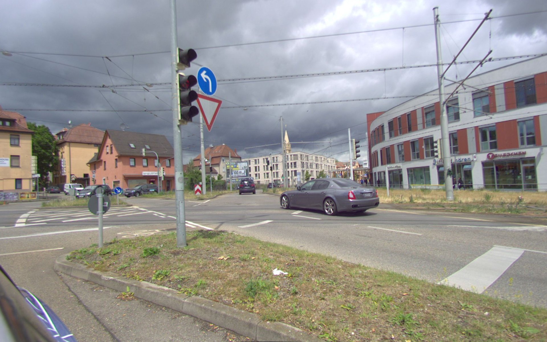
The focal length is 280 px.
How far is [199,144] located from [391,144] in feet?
104

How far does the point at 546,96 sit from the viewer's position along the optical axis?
1073 inches

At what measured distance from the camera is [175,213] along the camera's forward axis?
13.6 m

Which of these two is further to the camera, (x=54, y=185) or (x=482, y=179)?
(x=54, y=185)

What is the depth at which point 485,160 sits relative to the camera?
1237 inches

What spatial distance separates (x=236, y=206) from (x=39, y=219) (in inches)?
369

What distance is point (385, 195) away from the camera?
9923 mm

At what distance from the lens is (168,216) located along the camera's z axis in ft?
41.4

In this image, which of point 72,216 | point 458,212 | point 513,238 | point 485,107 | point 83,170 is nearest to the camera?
point 513,238

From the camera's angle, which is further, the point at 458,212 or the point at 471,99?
the point at 471,99

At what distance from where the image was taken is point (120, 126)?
5127cm

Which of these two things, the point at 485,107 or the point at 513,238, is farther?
the point at 485,107

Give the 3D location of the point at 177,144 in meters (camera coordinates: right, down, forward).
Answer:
(-1.65, -0.45, 5.11)

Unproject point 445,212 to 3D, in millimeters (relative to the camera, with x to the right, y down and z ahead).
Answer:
(7322, 1710, 11800)

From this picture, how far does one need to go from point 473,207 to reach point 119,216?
51.7ft

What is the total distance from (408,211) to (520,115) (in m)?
26.5

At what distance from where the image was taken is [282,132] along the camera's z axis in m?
40.1

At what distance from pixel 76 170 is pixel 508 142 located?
7480 cm

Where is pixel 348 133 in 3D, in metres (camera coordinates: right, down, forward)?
(4.53, -2.03, 16.28)

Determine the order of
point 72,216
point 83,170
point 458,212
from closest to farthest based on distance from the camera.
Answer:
point 458,212, point 72,216, point 83,170

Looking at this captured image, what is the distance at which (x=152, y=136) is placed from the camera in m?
54.5

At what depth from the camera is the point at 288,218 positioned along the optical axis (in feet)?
35.8

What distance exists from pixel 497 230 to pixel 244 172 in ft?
222
